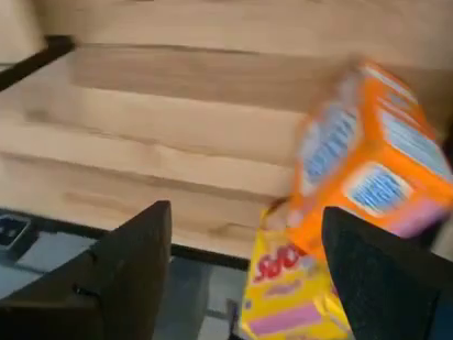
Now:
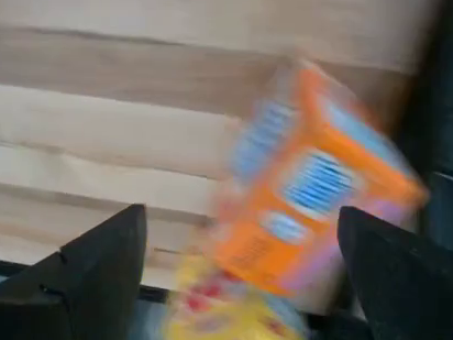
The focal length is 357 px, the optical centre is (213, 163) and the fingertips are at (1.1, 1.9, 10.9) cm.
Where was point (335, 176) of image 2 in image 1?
[390, 184]
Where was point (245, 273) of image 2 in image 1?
[312, 250]
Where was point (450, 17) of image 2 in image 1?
out of view
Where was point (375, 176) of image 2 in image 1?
[422, 185]
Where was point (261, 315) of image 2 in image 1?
[326, 284]
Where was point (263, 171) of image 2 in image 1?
[330, 172]
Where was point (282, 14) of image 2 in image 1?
[350, 25]
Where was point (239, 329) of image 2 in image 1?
[308, 294]
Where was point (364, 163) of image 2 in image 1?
[414, 175]
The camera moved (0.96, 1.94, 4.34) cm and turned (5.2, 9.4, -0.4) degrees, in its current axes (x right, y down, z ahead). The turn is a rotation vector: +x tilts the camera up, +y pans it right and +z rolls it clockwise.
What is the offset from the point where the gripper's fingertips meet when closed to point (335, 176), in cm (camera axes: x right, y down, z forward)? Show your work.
Same point in image 1: (390, 184)
Lens distortion: small
Without the rotation = (390, 184) rotated by (-5.2, -9.4, 0.4) degrees = (323, 215)
Disparity in y = 215 - 176 = 39 px
Pixels from centre = 215 - 163 = 52 px
Depth = (focal length × move down - pixels from centre × move ahead) / disparity = (357 × 1.94 - 52 × 4.34) / 39 = (692.58 - 225.68) / 39 = 466.9 / 39 = 12.0 cm
Right of the camera = (x - centre x) × depth / focal length = (335 - 213) × 12.0 / 357 = 4.1 cm
Down from the camera = (y - centre y) × depth / focal length = (176 - 163) × 12.0 / 357 = 0.4 cm
From the fingertips = (right, down, depth) - fingertips = (4.1, 0.4, 12.0) - (1.1, 1.9, 10.9) = (3.0, -1.5, 1.1) cm
Would closing now pinch that exact spot? no
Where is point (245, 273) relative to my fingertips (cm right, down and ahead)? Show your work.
Same point in image 1: (312, 250)
Lens distortion: small
Without the rotation = (312, 250) rotated by (-5.2, -9.4, 0.4) degrees = (252, 282)
Disparity in y = 282 - 273 = 9 px, too small to triangulate
Depth ≈ 14.6 cm
Right of the camera = (x - centre x) × depth / focal length = (245 - 213) × 14.6 / 357 = 1.3 cm
Down from the camera = (y - centre y) × depth / focal length = (273 - 163) × 14.6 / 357 = 4.5 cm
From the fingertips = (right, down, depth) - fingertips = (1.3, 4.5, 14.6) - (1.1, 1.9, 10.9) = (0.2, 2.6, 3.7) cm
Would closing now pinch that exact spot? no
